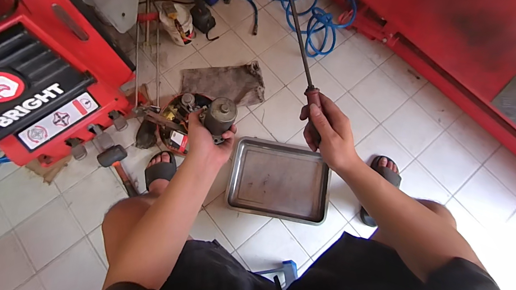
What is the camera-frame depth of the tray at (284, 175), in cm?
94.1
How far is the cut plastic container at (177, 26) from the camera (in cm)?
104.4
